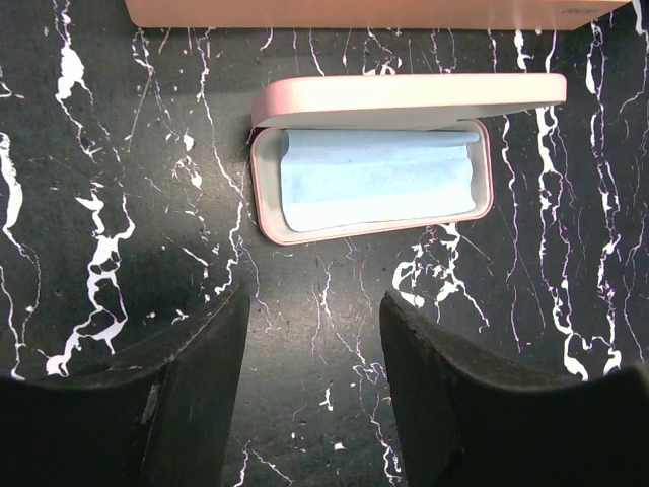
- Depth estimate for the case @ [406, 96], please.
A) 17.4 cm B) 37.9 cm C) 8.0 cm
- A
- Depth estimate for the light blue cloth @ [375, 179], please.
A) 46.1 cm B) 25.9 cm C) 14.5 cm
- B
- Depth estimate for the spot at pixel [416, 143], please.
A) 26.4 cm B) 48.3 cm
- A
